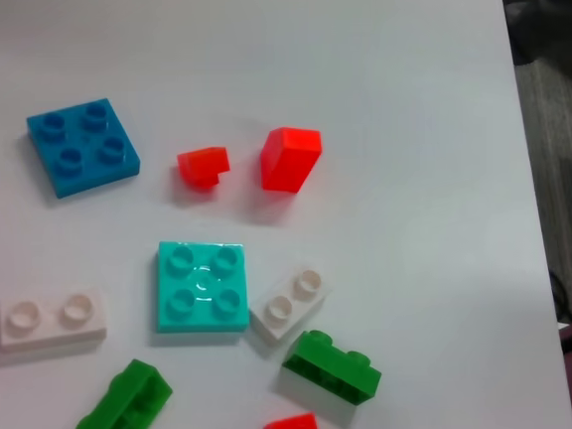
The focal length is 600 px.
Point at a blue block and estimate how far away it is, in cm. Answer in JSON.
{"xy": [84, 148], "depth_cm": 22.6}
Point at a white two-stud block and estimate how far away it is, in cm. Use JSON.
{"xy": [34, 323], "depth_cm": 18.8}
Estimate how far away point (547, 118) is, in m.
1.466
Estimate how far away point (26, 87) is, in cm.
24.0
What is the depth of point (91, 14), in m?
0.267
